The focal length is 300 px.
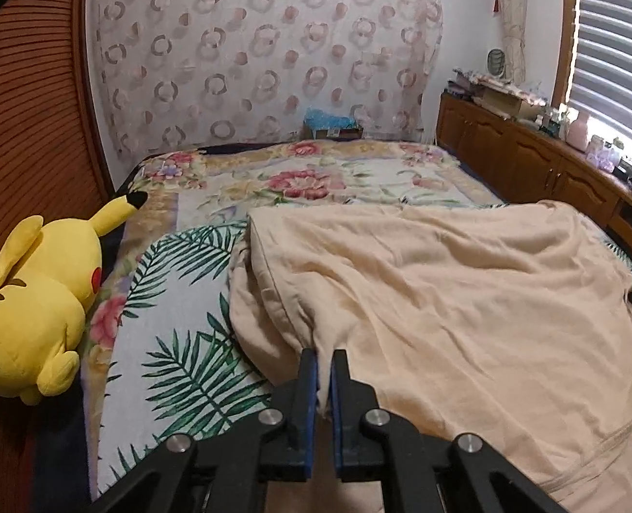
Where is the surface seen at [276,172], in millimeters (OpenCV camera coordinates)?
(-147, -310, 1065)

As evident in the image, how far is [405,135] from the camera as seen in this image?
78.77 inches

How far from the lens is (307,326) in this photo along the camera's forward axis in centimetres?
15.6

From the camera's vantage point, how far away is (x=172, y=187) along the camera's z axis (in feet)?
3.158

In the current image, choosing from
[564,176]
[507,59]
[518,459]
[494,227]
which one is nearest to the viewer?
[518,459]

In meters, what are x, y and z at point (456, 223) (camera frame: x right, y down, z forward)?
(0.140, -0.036, 0.274)

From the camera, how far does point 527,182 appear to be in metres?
1.294

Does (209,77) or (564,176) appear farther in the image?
(209,77)

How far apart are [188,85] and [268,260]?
185.6 centimetres

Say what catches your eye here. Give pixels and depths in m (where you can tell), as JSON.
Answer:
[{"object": "yellow plush toy", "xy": [38, 309]}, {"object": "cream-beige garment", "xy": [450, 309], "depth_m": 0.197}, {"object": "palm-leaf sheet", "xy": [173, 348], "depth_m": 0.180}, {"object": "floral blanket", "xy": [309, 178], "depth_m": 1.025}]

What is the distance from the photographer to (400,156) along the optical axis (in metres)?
1.229

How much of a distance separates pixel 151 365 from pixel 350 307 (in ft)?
0.453

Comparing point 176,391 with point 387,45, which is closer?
point 176,391

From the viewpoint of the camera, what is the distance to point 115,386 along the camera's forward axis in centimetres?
15.2

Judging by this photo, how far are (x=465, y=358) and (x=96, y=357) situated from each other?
0.526 metres

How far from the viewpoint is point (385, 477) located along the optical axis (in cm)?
5.7

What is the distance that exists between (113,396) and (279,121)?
1.931 meters

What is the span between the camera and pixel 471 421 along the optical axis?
132 mm
